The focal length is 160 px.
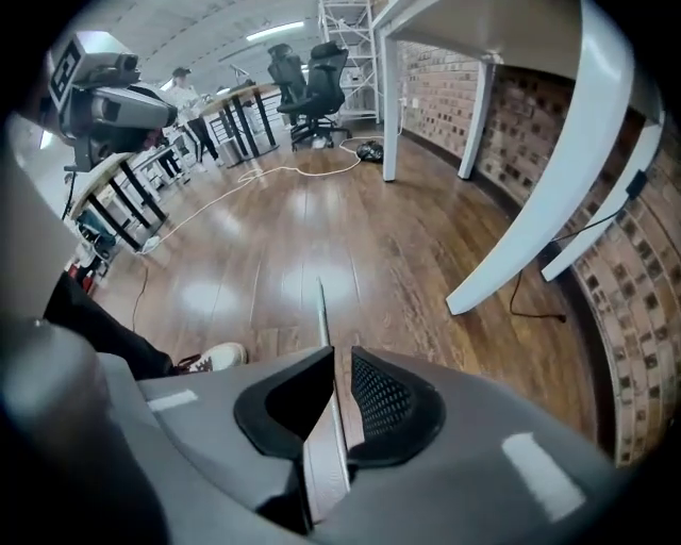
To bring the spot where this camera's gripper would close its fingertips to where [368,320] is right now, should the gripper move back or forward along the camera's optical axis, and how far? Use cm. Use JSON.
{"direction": "forward", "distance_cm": 28.9}

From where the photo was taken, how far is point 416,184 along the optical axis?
0.754 meters

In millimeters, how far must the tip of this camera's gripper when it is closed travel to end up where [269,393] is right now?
60

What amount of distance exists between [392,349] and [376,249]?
31.2 cm

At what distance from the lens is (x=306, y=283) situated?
1.568 ft

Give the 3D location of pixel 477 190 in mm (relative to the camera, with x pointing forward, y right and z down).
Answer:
(709, 771, -444)

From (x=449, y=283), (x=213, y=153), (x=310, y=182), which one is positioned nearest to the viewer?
(x=449, y=283)

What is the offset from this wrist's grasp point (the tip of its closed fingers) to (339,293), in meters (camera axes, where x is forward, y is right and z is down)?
(0.342, -0.003, 0.022)

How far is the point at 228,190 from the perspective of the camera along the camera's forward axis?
1.009 metres

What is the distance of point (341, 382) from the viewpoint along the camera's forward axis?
1.044 feet

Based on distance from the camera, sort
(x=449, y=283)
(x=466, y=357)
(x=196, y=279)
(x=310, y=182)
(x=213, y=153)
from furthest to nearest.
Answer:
(x=213, y=153), (x=310, y=182), (x=196, y=279), (x=449, y=283), (x=466, y=357)

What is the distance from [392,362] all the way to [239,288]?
55.8 centimetres

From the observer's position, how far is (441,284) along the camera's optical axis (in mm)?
427

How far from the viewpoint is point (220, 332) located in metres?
0.405

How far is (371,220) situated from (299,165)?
86.4 cm

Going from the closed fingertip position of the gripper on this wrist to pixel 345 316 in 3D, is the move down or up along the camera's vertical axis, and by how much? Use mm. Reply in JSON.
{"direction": "down", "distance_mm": 78}

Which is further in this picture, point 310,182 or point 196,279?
point 310,182

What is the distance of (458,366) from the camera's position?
0.296m

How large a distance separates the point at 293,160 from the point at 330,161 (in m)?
0.369

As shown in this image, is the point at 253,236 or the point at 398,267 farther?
the point at 253,236

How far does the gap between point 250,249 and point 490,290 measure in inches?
29.69

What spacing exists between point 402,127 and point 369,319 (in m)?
1.956

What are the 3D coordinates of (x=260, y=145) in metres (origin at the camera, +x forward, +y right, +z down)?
(1.807, -1.193, -1.743)

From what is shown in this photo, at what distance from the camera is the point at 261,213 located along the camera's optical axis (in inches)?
28.93

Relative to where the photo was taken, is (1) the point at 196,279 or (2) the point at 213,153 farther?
(2) the point at 213,153

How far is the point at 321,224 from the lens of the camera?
62.9cm

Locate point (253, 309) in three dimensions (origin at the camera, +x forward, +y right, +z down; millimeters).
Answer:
(444, -275, 130)
